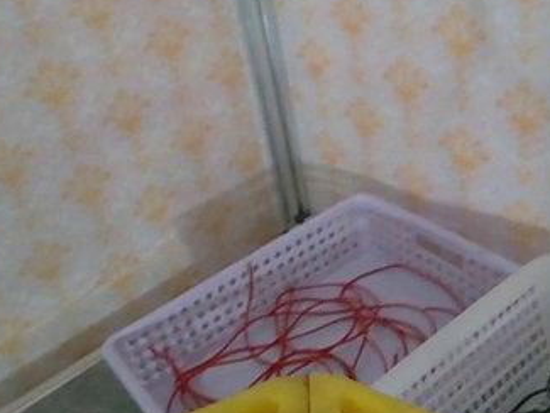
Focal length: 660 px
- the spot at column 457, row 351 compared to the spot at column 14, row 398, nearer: spot at column 457, row 351
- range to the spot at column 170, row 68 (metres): 0.771
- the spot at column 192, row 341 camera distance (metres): 0.692
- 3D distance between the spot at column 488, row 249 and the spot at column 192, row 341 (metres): 0.312
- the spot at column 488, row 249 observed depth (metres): 0.643
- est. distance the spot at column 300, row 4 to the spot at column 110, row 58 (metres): 0.223
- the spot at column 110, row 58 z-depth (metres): 0.723
